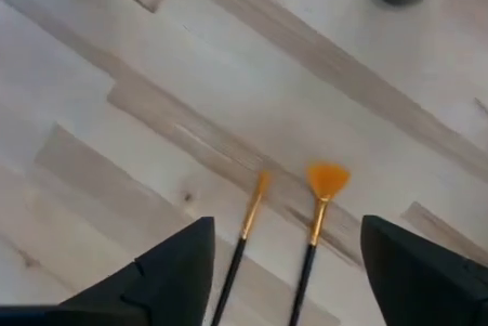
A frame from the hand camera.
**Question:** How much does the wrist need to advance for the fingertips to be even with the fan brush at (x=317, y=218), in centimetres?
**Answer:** Around 9.2 centimetres.

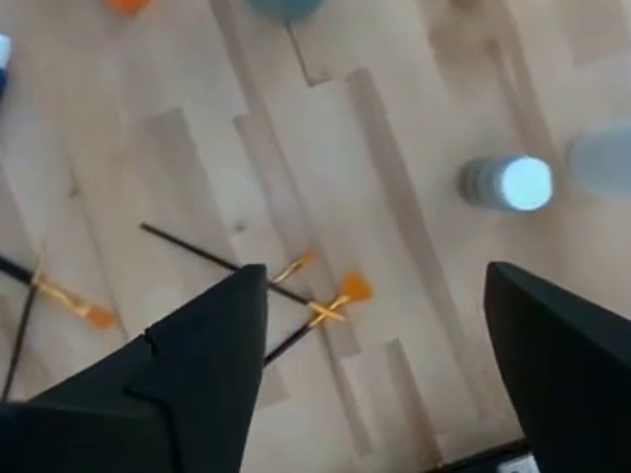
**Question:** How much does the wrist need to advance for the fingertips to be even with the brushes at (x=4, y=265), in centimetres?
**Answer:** Around 24.2 centimetres.

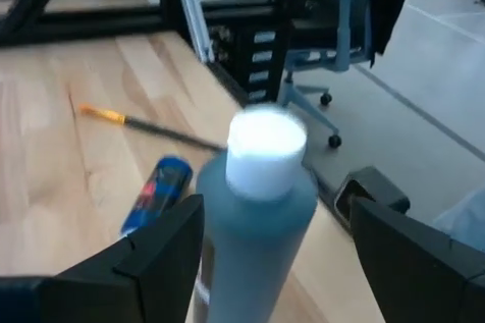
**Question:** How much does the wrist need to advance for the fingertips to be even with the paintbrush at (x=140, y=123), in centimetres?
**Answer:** Around 24.3 centimetres.

